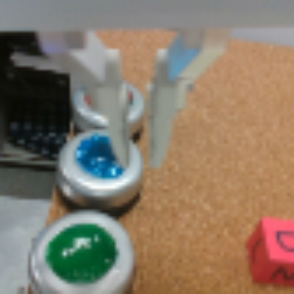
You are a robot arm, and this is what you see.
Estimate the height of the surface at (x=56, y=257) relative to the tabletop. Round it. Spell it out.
five centimetres
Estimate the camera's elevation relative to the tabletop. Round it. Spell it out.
twenty-six centimetres
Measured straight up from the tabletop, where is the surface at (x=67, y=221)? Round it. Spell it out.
four centimetres
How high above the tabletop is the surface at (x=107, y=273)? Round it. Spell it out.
four centimetres
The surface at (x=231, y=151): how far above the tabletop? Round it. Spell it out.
zero centimetres
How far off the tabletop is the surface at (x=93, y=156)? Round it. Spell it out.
five centimetres
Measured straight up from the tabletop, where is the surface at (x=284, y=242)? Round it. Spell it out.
four centimetres
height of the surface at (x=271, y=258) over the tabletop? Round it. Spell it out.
three centimetres
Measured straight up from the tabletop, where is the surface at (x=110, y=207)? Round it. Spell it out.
two centimetres
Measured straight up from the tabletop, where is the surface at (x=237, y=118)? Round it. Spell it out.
zero centimetres
